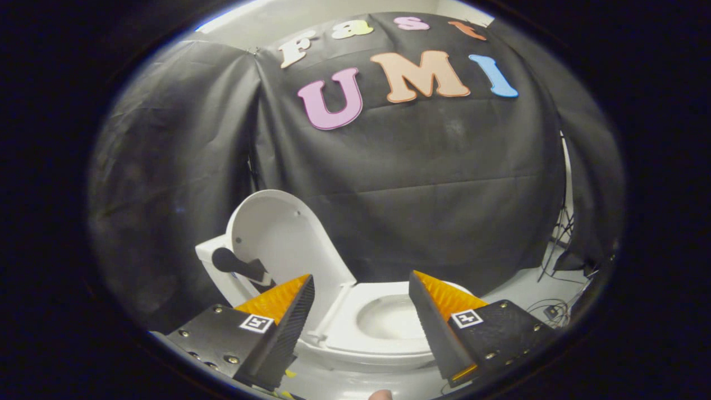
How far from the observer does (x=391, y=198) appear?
77.2 cm

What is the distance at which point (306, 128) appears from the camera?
0.88 metres

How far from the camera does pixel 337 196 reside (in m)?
0.86

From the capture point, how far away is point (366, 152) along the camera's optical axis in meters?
0.78

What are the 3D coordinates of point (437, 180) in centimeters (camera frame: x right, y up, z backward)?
(33.3, 9.4, -69.1)

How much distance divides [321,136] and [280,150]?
0.26 meters

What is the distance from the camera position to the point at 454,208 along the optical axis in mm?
682

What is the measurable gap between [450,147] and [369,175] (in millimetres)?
373

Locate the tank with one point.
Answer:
[214,261]

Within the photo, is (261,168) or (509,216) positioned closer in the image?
(509,216)

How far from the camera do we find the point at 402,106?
693 mm

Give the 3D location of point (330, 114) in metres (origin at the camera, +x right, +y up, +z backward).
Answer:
(-0.126, 0.490, -0.826)

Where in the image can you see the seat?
[357,334]

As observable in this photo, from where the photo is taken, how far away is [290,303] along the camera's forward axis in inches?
3.84

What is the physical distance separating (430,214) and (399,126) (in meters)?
0.45

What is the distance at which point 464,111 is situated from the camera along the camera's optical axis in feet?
1.96

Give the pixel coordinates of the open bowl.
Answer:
[390, 317]

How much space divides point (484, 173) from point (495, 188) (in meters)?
0.09

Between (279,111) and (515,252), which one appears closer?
(515,252)
